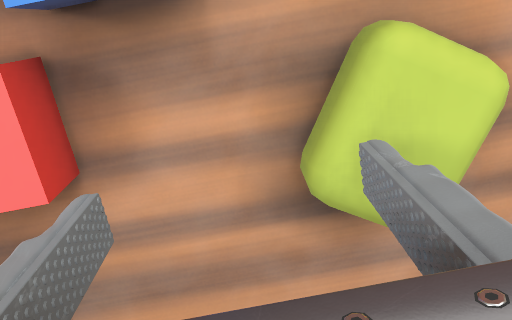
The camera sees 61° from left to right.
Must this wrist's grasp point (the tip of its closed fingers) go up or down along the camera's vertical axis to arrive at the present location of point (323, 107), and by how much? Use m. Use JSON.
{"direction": "up", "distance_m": 0.043}

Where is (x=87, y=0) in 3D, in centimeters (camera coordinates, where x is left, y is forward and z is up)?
(8.7, 22.2, 8.2)

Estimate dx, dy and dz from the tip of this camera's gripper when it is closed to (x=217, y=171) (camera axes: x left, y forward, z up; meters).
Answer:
(0.014, 0.079, 0.007)

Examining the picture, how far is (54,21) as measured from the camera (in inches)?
9.17

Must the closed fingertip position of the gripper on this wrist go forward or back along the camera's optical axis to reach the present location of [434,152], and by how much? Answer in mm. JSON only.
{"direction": "forward", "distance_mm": 22}

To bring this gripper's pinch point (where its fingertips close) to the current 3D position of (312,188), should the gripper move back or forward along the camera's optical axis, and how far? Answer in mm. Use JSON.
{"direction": "forward", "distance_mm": 36}

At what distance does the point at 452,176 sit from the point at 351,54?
7.9 centimetres

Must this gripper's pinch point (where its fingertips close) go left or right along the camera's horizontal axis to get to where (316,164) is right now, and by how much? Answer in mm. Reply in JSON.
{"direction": "right", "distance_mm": 40}

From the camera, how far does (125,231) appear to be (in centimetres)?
27.4

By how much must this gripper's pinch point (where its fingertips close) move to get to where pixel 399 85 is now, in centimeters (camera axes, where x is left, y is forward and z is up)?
(-7.5, 1.1, 4.8)

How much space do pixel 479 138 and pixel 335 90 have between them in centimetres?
7.3

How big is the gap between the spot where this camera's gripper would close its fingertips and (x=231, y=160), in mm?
78

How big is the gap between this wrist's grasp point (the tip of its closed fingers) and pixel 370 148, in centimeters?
6.0

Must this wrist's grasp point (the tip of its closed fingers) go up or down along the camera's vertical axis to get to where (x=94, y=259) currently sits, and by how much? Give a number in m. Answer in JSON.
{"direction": "down", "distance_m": 0.024}

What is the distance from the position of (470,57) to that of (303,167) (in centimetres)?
9.6

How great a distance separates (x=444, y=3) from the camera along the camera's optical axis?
0.781 ft

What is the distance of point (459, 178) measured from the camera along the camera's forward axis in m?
0.217

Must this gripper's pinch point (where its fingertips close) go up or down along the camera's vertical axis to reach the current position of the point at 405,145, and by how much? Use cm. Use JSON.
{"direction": "up", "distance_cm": 2.1}

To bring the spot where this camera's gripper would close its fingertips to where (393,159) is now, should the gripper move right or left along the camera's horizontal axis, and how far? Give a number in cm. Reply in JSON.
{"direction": "right", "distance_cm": 5.9}

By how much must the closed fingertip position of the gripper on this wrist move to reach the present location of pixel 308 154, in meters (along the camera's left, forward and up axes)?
(-0.038, 0.044, 0.017)
